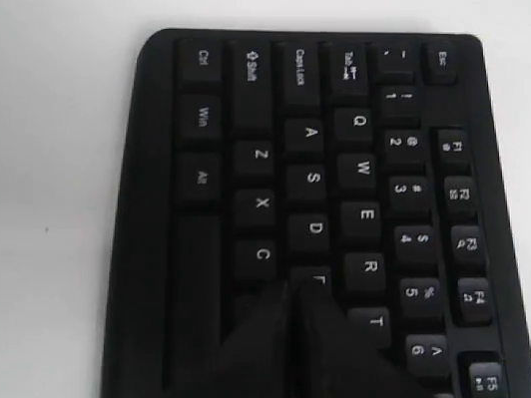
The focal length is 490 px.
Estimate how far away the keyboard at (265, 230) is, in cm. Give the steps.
True size ≈ 14.5 cm
Opposite edges: (117, 219), (512, 249)
Size in pixels = √((512 - 117)² + (249 - 219)²) = 396 px
Depth = focal length · true size / size in pixels = 490 · 14.5 / 396 = 17.9 cm
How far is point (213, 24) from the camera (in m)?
0.217
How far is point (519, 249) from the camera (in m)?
0.203
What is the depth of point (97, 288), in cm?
18.2
